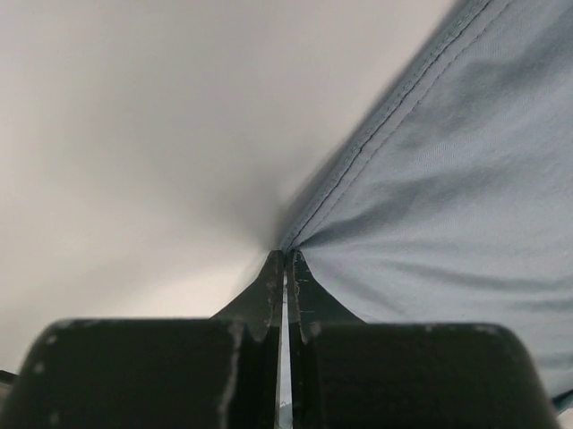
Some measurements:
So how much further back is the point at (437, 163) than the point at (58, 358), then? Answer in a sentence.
Compared with the point at (58, 358), the point at (437, 163) is farther from the lens by 4.1 in.
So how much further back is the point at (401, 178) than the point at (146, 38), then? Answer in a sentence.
Compared with the point at (146, 38), the point at (401, 178) is farther from the lens by 1.6 in.
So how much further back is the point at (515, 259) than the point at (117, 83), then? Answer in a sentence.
Compared with the point at (117, 83), the point at (515, 259) is farther from the lens by 3.3 in.
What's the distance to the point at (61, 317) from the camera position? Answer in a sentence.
The point at (61, 317) lies at roughly 6.2 in from the camera.
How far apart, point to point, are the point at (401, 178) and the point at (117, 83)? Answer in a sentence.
Measured in 3D, the distance from the point at (401, 178) to the point at (117, 83) is 4.2 in.
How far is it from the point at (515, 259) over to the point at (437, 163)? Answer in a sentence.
The real-world distance between the point at (515, 259) and the point at (437, 163) is approximately 3.7 in.
